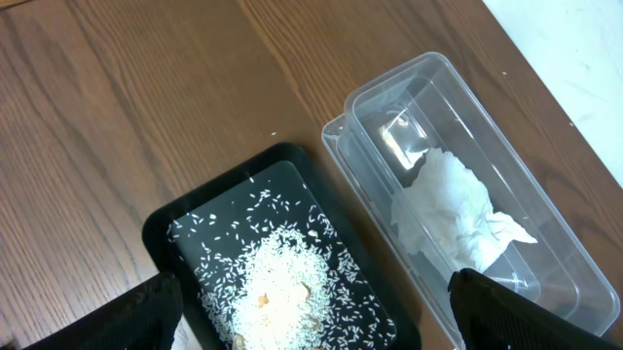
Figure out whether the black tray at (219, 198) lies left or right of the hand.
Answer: left
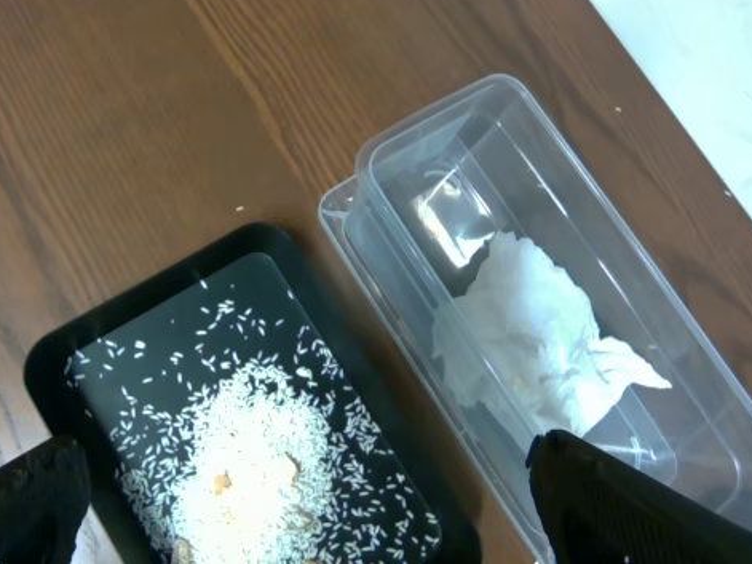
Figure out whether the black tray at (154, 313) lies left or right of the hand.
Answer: left
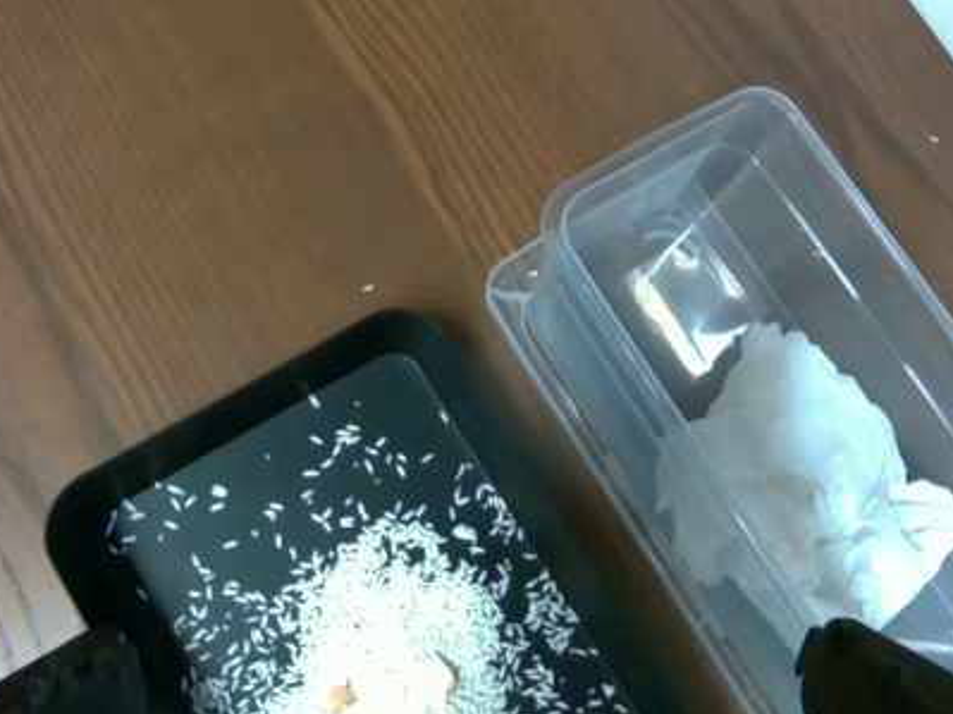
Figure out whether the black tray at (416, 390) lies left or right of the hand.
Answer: left
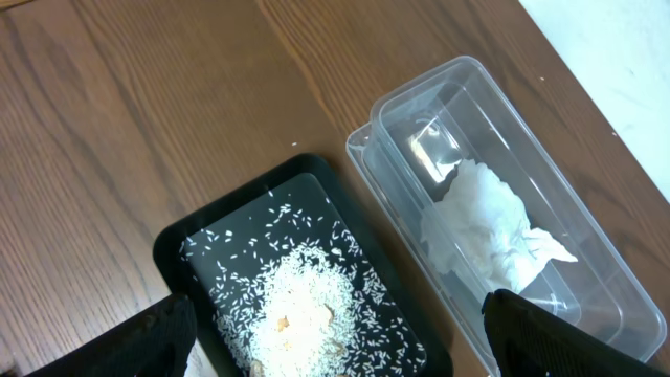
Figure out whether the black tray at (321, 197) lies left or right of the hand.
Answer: left
